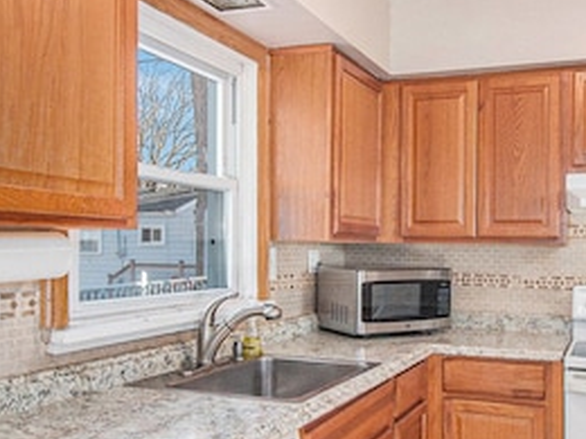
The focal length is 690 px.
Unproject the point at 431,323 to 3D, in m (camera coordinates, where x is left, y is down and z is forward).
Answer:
(-0.63, 0.47, 3.02)

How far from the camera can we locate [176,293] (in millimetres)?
2416

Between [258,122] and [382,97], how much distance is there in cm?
71

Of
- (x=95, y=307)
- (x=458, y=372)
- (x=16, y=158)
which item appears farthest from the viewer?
(x=458, y=372)

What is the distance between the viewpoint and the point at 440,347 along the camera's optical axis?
2703mm

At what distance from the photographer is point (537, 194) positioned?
2.88 metres

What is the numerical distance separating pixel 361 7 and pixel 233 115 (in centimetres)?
68

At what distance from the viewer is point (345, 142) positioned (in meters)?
2.85

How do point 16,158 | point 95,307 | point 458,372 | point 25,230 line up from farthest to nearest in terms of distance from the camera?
point 458,372 > point 95,307 > point 25,230 > point 16,158

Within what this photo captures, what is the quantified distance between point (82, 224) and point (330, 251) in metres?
1.96

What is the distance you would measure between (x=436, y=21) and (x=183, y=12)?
125 cm

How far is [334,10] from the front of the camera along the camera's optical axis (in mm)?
2550

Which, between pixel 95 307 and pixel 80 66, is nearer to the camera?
pixel 80 66

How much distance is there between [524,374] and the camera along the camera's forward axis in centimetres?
260

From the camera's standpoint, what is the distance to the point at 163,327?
2160mm

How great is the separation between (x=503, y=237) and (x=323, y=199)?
841 millimetres

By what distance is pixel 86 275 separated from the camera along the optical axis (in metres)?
2.00

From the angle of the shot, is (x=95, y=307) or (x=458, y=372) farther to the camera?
(x=458, y=372)

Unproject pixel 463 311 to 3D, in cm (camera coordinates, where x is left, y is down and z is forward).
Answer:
(-83, 45, 327)

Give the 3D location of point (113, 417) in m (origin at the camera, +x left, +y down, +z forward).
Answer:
(0.40, 0.45, 1.57)

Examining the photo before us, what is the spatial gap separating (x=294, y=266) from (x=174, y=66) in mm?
1034

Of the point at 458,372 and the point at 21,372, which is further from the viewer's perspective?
the point at 458,372

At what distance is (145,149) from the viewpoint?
228cm
